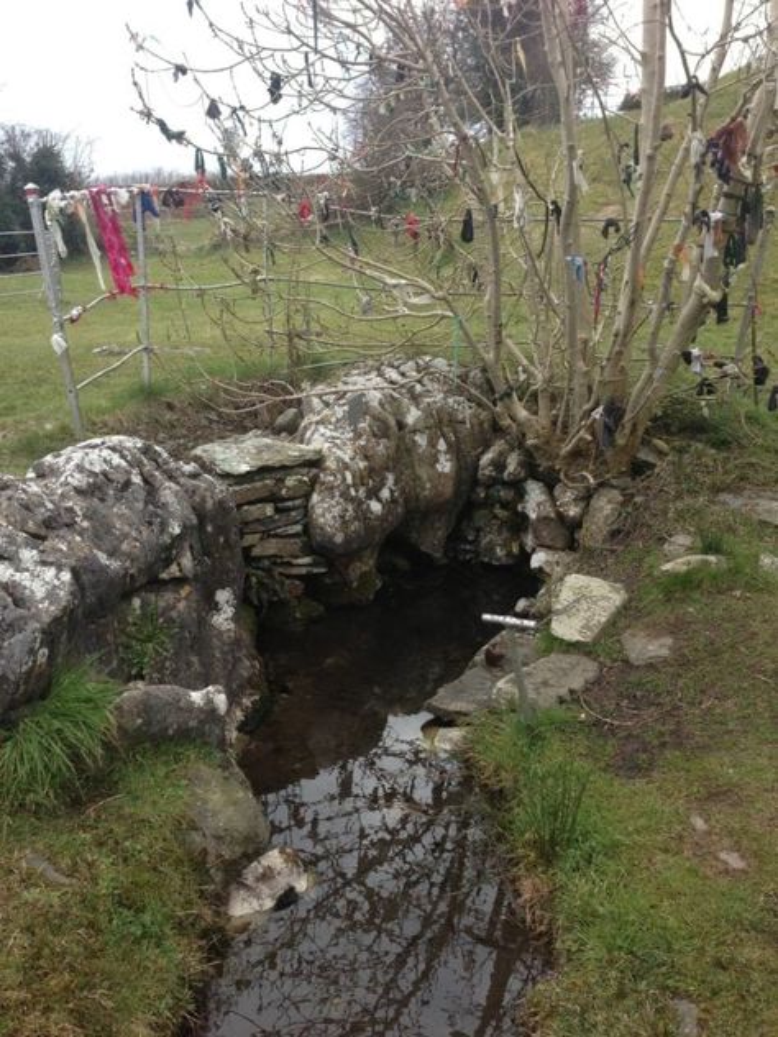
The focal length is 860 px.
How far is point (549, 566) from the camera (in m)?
7.20
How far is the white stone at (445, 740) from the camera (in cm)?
501.6
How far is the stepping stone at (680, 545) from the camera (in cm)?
612.9
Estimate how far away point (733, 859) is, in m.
3.62
